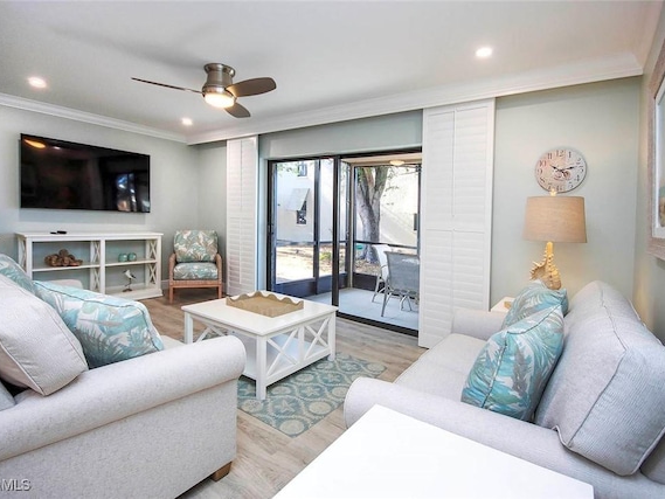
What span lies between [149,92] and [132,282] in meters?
2.74

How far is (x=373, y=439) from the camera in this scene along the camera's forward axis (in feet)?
2.79

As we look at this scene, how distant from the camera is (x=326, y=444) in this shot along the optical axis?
1.92 metres

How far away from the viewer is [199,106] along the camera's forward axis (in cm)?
406

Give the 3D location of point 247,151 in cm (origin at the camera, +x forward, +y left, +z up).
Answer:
(491, 118, 135)

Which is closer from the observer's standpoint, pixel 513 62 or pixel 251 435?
pixel 251 435

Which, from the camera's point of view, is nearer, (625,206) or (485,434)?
(485,434)

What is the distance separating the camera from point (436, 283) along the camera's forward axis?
134 inches

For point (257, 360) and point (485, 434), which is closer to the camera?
point (485, 434)

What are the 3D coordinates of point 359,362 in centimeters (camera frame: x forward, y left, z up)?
(297, -22, -93)

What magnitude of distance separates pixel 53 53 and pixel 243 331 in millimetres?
2589

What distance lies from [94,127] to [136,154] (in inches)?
22.2

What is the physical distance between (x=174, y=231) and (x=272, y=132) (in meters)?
2.28

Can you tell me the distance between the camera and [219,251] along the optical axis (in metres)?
5.47

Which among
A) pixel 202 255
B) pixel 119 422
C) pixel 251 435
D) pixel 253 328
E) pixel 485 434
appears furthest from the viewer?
pixel 202 255

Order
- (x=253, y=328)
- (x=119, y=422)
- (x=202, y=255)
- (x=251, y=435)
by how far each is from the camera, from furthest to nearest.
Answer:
(x=202, y=255) → (x=253, y=328) → (x=251, y=435) → (x=119, y=422)

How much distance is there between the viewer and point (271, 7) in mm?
2085

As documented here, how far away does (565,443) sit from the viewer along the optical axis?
3.00ft

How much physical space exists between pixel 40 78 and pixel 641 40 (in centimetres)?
474

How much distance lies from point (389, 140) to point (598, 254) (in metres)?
2.07

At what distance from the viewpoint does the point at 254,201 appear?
4.87 m

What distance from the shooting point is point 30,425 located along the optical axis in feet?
3.28

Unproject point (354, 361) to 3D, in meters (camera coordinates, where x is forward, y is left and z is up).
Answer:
(2.99, -0.18, -0.93)
